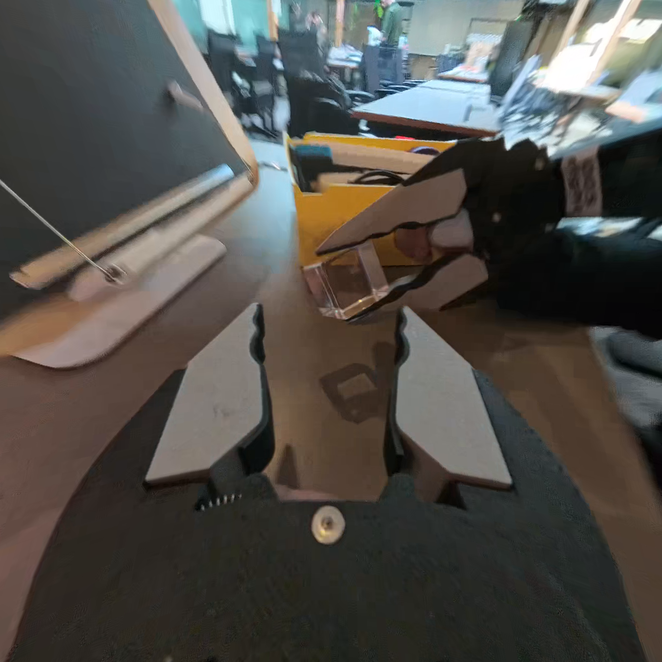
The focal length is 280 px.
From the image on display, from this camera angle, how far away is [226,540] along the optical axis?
0.156 ft

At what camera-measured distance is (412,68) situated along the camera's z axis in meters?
4.822

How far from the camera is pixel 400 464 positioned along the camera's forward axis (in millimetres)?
73

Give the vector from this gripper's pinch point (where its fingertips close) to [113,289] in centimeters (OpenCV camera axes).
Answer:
(-12.8, -1.0, 1.2)

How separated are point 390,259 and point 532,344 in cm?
18.3

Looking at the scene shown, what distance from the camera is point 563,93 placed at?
4171mm

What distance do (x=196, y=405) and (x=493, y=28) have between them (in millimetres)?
7372

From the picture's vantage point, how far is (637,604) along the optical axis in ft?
0.492

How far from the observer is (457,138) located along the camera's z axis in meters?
1.434

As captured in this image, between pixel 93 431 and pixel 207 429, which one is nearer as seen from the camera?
pixel 207 429

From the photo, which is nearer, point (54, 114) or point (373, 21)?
point (54, 114)

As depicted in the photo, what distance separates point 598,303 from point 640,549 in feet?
0.764

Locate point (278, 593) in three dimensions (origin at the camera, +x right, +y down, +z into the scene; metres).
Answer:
(-0.008, 0.040, 0.042)

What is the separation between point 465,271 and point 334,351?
4.98 inches

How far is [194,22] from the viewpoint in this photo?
4.634 metres

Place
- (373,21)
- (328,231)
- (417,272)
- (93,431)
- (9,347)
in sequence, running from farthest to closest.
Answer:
(373,21) → (417,272) → (328,231) → (93,431) → (9,347)

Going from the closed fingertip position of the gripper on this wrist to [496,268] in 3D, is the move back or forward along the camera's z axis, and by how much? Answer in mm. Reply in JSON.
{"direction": "forward", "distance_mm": 37}

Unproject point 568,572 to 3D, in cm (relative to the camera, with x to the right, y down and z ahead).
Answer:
(4.1, 4.1, 4.7)

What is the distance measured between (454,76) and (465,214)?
224.25 inches

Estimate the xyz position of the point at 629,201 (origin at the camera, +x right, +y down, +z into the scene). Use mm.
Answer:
(148, -64, 138)

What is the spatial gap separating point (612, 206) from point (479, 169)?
71 millimetres

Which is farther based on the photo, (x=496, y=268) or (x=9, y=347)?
(x=496, y=268)

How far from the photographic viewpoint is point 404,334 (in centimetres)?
10.6

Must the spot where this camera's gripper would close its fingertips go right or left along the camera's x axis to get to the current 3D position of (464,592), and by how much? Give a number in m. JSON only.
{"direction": "right", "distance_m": 0.021}

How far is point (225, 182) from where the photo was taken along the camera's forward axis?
278mm

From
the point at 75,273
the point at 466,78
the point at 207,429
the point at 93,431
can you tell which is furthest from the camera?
the point at 466,78

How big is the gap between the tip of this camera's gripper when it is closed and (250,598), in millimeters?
124
